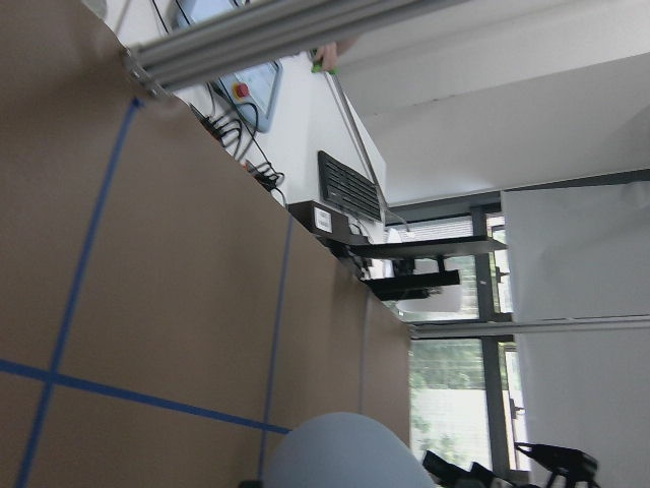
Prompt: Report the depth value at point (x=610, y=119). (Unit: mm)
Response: Looks like 2345 millimeters.

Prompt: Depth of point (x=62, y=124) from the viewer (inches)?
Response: 20.2 inches.

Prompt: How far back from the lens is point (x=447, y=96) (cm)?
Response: Maybe 228.9 centimeters.

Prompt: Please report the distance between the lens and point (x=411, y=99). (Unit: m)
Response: Roughly 2.370 meters from the viewpoint.

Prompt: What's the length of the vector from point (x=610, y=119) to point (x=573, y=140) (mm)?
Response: My estimate is 209 millimeters.

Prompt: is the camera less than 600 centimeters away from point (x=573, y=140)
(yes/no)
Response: yes

